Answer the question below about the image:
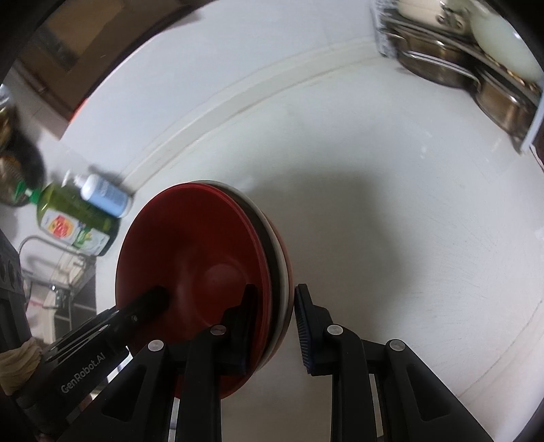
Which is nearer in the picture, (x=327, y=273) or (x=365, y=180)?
(x=327, y=273)

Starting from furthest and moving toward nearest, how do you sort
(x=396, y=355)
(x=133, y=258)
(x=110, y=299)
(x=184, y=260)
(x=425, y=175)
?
(x=110, y=299) > (x=425, y=175) > (x=184, y=260) > (x=133, y=258) > (x=396, y=355)

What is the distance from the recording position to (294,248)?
22.9 centimetres

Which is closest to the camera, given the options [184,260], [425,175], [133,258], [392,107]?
[133,258]

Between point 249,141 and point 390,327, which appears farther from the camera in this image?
point 249,141

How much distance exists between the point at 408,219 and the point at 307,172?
0.139 m

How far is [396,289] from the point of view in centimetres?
17.5

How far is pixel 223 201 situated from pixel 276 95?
0.371m

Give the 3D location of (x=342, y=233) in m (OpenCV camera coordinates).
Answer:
(0.071, 0.000, 0.216)

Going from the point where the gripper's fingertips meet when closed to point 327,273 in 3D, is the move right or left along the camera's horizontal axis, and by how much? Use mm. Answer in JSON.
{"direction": "right", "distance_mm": 52}

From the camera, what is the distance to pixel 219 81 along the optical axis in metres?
0.312

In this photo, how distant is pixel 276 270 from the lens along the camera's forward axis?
0.089 meters

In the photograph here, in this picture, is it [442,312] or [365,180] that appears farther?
[365,180]

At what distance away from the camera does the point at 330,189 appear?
24.1 cm

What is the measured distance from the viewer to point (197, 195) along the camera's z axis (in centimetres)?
11.3

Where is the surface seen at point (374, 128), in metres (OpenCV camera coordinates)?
(0.144, -0.154, 0.254)

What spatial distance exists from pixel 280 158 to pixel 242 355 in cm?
26.8

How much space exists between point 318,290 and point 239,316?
0.131 meters

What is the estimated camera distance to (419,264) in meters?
0.175

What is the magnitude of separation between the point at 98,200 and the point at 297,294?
1.478ft

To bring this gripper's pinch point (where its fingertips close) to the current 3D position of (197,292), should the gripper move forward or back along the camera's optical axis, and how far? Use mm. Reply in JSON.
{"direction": "forward", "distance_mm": 21}

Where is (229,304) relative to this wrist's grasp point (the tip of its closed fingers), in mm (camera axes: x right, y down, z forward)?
(-34, 14, 13)

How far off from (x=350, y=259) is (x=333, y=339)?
0.144 metres

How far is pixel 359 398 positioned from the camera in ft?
0.138

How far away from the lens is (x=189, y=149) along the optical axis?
15.26 inches

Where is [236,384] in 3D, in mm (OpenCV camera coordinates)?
(-18, 69, 77)

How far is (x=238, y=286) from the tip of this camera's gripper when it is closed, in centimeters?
3.0
